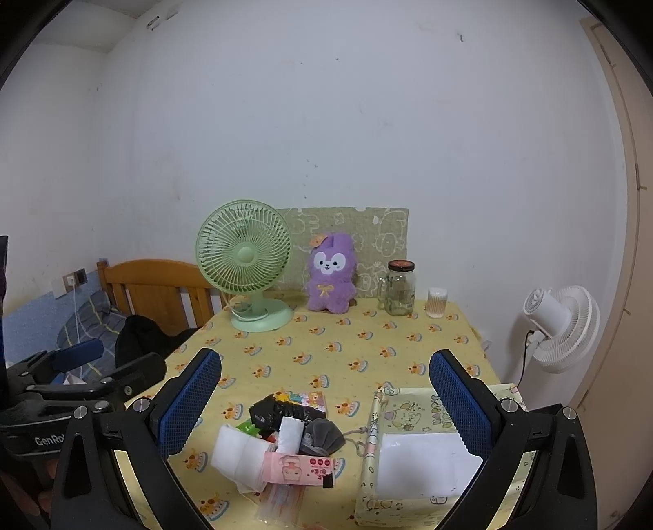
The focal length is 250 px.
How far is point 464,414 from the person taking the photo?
0.07m

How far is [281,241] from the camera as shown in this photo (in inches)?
21.28

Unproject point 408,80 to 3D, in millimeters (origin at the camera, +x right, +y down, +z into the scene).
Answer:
(251, -592, 544)

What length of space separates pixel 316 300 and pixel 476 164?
62.8cm

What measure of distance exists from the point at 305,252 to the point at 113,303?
1.16 m

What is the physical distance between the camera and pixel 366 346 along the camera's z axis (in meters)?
0.54

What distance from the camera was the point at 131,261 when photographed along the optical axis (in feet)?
3.00

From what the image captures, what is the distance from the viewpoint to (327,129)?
64.2 centimetres

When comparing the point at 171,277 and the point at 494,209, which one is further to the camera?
the point at 171,277

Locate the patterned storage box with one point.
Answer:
(425, 485)

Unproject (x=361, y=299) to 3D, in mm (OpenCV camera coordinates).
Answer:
(116, 61, 777)

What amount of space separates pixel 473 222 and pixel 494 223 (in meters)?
0.08

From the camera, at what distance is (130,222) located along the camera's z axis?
2.870 feet

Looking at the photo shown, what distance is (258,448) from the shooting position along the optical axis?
24.5 centimetres

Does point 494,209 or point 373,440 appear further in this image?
point 494,209

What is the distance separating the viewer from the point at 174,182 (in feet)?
2.55

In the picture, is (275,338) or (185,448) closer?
(185,448)

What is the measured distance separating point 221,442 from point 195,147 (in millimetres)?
887
